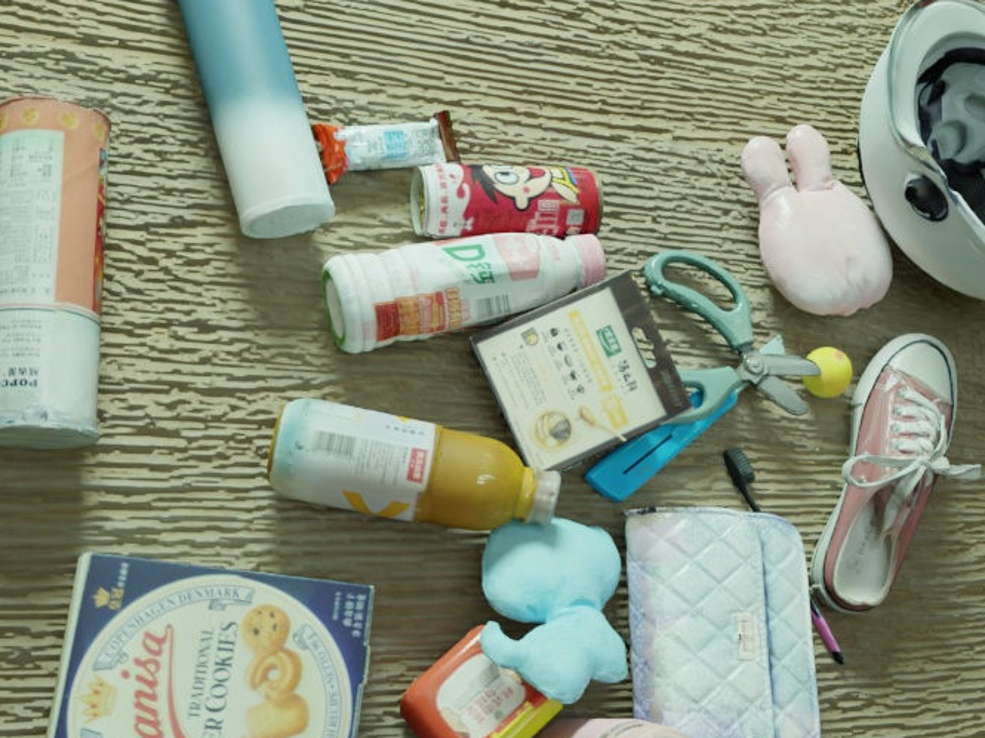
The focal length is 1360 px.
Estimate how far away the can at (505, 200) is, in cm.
99.6
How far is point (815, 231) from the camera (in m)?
1.07
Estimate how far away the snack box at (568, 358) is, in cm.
97.6
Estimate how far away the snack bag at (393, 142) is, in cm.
98.3
